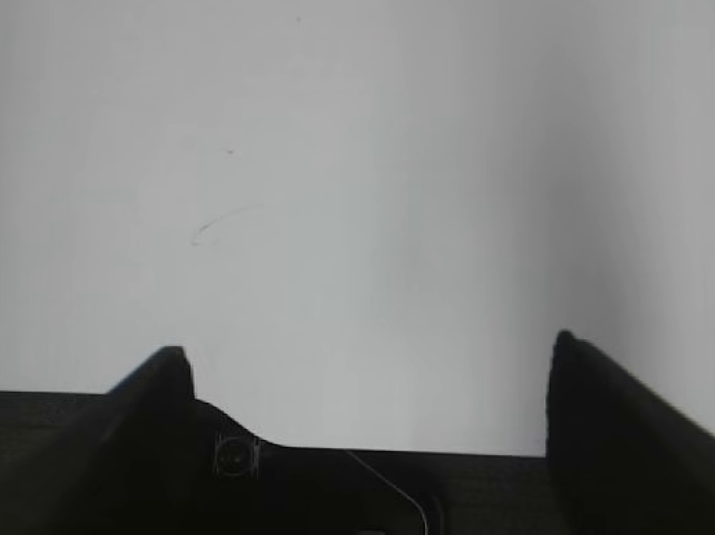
| farther one between the spot at pixel (x=84, y=32) and the spot at pixel (x=543, y=412) | The spot at pixel (x=84, y=32) |
| depth at the spot at pixel (x=135, y=457) | 3.7 inches |
| the spot at pixel (x=73, y=218) observed depth | 15.9 inches |
| the spot at pixel (x=73, y=218)–the spot at pixel (x=135, y=457) distance | 13.5 inches |
